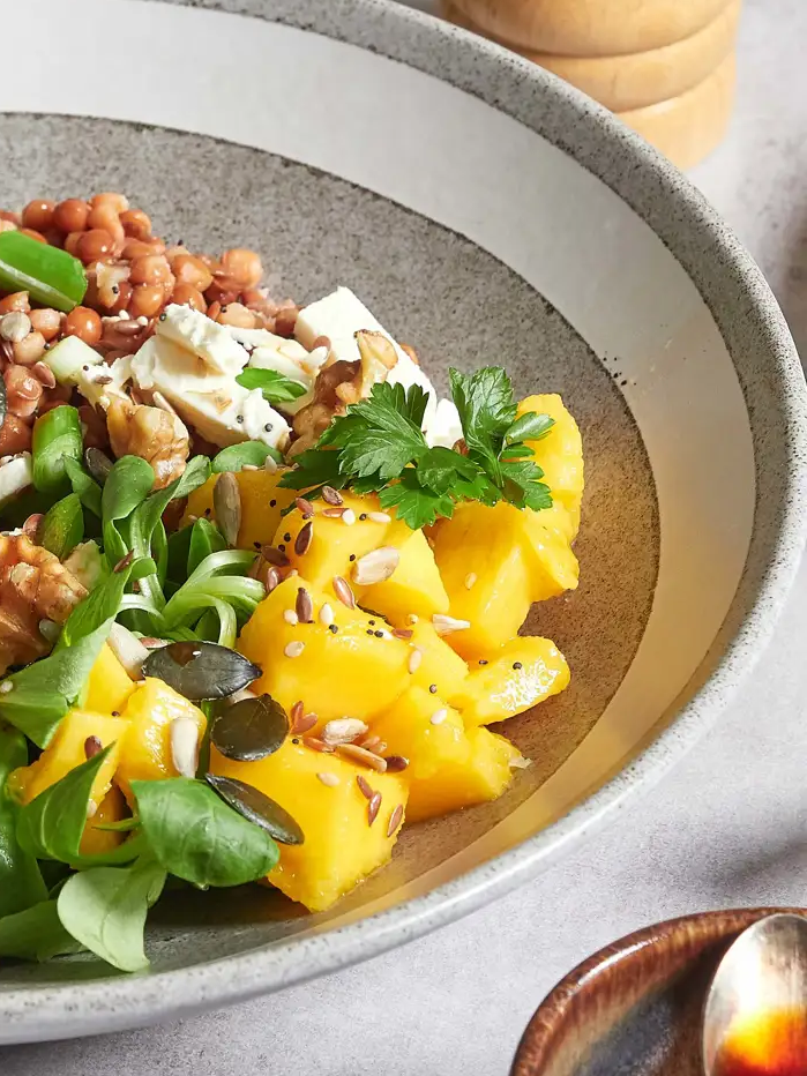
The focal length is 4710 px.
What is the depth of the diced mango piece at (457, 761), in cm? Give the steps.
Edges: (414, 684), (464, 807)
True span ≈ 2.0 cm
Apparent span = sqrt((464 - 414)^2 + (807 - 684)^2) = 133 px
Distance = focal length * true span / apparent span = 4710 * 2.0 / 133 = 70.8 cm
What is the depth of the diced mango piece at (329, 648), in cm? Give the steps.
Edges: (248, 621), (397, 697)
True span ≈ 2.5 cm
Apparent span = sqrt((397 - 248)^2 + (697 - 621)^2) = 167 px
Distance = focal length * true span / apparent span = 4710 * 2.5 / 167 = 70.5 cm
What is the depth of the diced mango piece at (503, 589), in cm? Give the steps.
Edges: (474, 503), (474, 660)
True span ≈ 2.4 cm
Apparent span = 660 - 503 = 157 px
Distance = focal length * true span / apparent span = 4710 * 2.4 / 157 = 72.0 cm
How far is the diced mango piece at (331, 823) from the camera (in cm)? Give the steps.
Edges: (225, 776), (402, 776)
True span ≈ 2.6 cm
Apparent span = 402 - 225 = 177 px
Distance = focal length * true span / apparent span = 4710 * 2.6 / 177 = 69.2 cm
